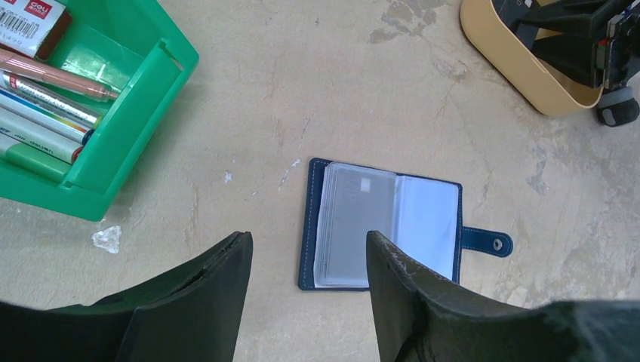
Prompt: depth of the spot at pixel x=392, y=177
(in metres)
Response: Around 0.278 metres.

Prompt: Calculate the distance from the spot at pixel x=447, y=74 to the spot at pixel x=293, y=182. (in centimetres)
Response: It's about 20.4 centimetres.

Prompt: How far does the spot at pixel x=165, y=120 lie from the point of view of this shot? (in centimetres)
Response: I'd estimate 22.5 centimetres.

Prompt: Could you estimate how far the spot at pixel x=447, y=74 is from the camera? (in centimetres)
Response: Looks like 33.3 centimetres.

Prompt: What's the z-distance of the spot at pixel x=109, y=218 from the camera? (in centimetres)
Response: 20.6 centimetres.

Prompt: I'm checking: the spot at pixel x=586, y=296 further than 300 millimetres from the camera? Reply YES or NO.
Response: YES

